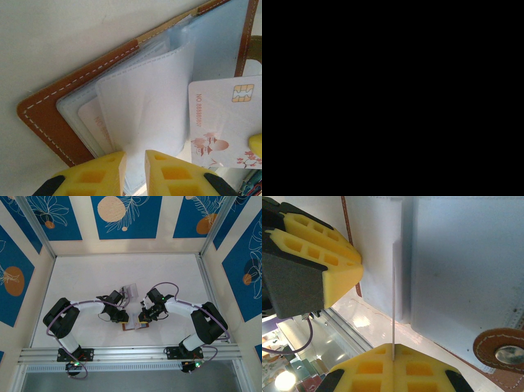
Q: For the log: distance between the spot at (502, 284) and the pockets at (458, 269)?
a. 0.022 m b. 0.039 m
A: a. 0.022 m
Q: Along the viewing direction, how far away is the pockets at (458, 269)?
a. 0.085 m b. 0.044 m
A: a. 0.085 m
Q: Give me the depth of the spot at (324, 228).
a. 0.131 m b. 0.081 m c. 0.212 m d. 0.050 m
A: a. 0.131 m
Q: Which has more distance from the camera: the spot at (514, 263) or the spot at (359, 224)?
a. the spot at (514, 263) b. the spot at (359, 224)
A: b. the spot at (359, 224)
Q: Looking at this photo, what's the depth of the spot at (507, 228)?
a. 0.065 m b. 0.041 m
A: a. 0.065 m
